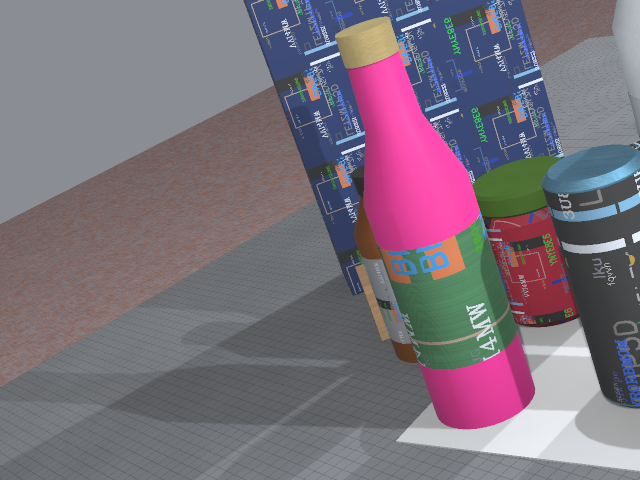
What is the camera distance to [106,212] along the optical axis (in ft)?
14.998

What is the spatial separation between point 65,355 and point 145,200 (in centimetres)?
362.8

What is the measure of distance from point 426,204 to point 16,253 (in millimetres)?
4092

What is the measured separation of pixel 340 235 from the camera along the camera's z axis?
0.839m

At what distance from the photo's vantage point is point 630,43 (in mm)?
555

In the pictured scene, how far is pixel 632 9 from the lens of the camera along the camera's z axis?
1.803 feet

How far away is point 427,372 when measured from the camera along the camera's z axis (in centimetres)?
62.0

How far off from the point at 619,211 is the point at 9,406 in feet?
1.814

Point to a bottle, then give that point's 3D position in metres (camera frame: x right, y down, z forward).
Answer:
(433,243), at (0.060, 0.002, 0.577)

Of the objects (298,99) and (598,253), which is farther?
(298,99)

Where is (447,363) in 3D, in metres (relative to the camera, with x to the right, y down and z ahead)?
(0.071, 0.068, 0.604)

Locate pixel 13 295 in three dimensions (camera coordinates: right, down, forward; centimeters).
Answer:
(-110.0, 19.9, 391.4)

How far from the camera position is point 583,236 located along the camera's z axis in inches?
21.48

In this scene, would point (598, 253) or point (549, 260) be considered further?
point (549, 260)

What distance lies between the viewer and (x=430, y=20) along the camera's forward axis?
0.798 meters

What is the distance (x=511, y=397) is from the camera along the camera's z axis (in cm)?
61.3

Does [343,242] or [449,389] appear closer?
[449,389]
